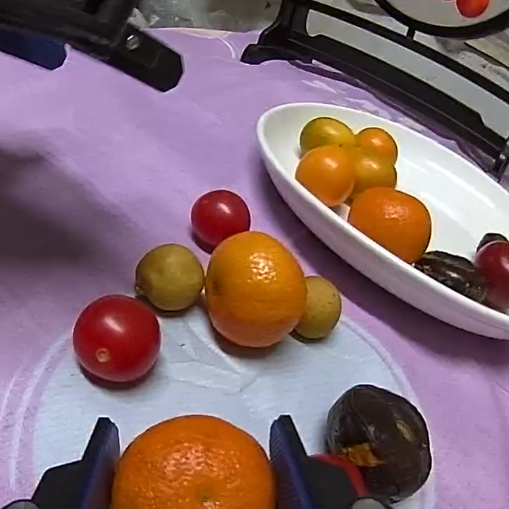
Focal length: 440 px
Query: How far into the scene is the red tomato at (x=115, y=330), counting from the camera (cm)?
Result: 13.8
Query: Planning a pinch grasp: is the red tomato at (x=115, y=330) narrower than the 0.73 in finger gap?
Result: no
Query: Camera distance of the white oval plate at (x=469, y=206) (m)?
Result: 0.311
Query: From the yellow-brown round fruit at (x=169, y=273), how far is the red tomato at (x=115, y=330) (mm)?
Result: 39
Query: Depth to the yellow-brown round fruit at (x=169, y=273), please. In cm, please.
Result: 16.7
